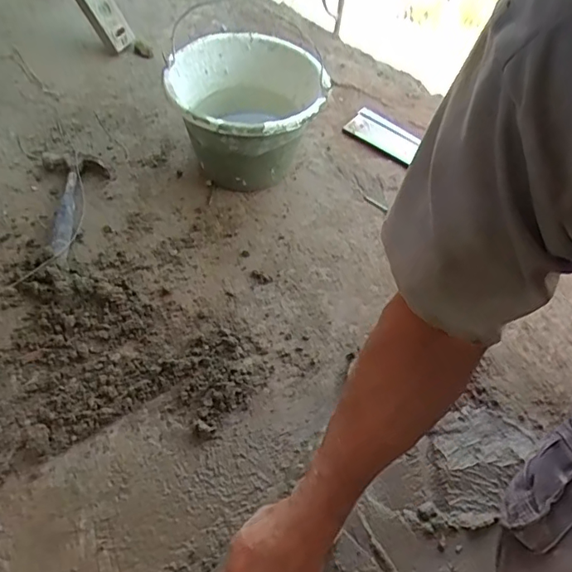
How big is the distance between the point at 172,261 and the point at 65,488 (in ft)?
1.083

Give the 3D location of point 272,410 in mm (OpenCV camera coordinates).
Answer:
(-17, 155, 648)

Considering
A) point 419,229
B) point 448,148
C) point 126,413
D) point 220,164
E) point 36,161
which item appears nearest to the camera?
point 448,148

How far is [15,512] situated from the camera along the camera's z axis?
0.569 m

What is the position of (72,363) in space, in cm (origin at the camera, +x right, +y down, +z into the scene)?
(-27.1, 9.8, 66.2)

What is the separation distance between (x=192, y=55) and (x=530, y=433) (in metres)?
0.711

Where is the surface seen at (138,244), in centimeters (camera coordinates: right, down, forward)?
(-22.3, -6.3, 78.6)

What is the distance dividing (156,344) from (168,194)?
27.4 centimetres

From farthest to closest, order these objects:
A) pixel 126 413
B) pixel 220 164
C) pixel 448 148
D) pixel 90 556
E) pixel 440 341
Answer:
pixel 220 164 > pixel 126 413 > pixel 90 556 > pixel 440 341 > pixel 448 148

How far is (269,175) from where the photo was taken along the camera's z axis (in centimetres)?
83.7

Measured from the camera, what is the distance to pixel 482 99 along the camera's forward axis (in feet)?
0.809

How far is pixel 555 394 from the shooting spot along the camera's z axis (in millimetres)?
687

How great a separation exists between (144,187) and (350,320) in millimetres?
400

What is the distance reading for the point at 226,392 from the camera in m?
0.644

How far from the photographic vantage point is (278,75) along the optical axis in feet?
2.769

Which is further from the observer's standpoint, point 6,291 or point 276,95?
point 276,95

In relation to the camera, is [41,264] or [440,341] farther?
[41,264]

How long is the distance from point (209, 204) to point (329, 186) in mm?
202

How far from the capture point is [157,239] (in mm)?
787

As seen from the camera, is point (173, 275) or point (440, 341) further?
point (173, 275)

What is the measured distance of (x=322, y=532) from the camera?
1.370 feet

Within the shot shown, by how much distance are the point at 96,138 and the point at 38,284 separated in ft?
1.113

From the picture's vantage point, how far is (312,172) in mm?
890
